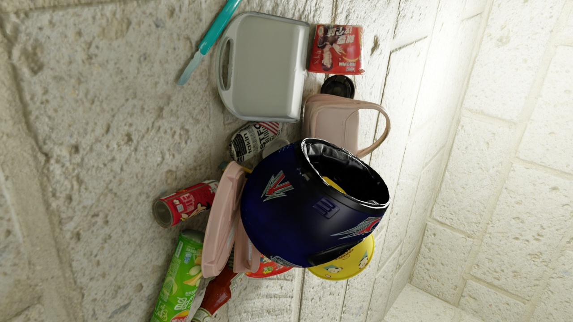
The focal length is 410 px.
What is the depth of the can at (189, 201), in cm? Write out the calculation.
Edge pixels: (152, 212), (217, 186)
Physical size ≈ 13.0 cm
Size in the image = √((217 - 152)² + (212 - 186)²) = 70 px
Depth = focal length × physical size / size in the image = 410 × 13.0 / 70 = 76.1 cm
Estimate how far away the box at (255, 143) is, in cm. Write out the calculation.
Edge pixels: (232, 159), (279, 122)
Physical size ≈ 12.8 cm
Size in the image = √((279 - 232)² + (159 - 122)²) = 60 px
Depth = focal length × physical size / size in the image = 410 × 12.8 / 60 = 87.5 cm
